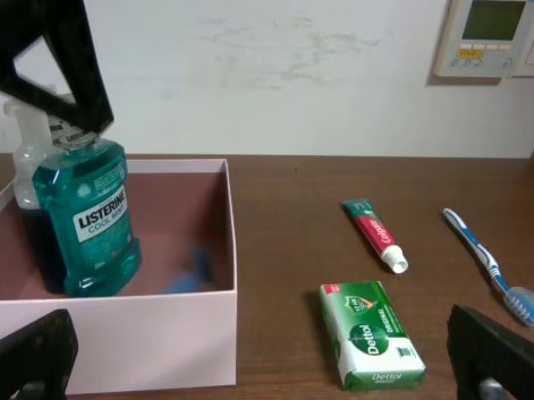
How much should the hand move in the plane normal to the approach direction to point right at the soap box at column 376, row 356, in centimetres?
Right 8.7 centimetres; down 13.7 centimetres
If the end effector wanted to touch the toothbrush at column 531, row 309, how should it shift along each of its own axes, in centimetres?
Right 24.4 centimetres; down 15.3 centimetres; forward 17.9 centimetres
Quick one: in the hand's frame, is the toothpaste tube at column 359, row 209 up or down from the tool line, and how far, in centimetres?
Down 13.6 centimetres
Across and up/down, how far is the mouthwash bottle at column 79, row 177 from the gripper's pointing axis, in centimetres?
Left 12.4 centimetres; down 2.6 centimetres
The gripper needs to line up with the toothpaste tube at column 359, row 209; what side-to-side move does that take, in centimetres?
Right 13.2 centimetres
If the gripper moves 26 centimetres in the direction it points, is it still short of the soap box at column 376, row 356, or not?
No
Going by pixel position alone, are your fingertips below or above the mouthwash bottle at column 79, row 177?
Below
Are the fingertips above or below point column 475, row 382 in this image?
Above
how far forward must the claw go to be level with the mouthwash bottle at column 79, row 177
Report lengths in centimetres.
17.1 centimetres
